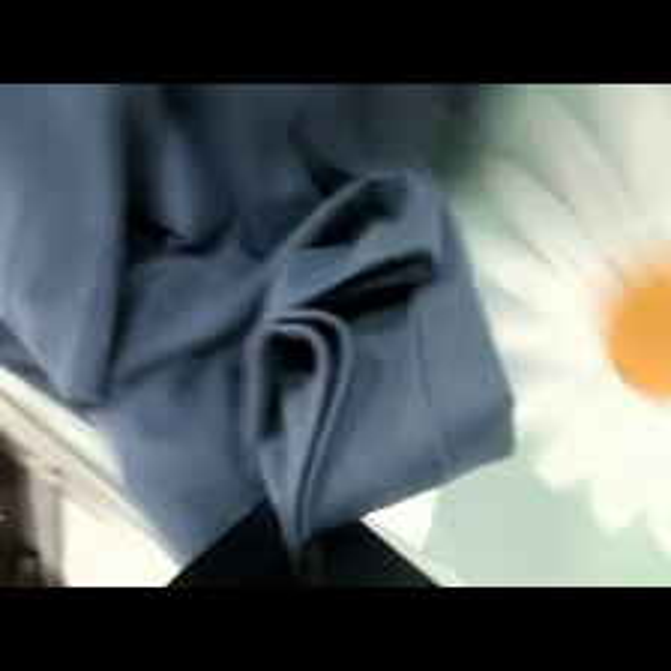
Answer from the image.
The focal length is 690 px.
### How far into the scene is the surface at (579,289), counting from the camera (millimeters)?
218 mm

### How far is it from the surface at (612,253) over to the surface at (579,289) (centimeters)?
1.5 cm

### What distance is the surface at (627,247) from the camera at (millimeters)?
204 mm

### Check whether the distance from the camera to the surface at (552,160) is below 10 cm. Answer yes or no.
No

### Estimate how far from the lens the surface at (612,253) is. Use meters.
0.207 m

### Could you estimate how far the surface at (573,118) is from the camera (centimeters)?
20.5 cm

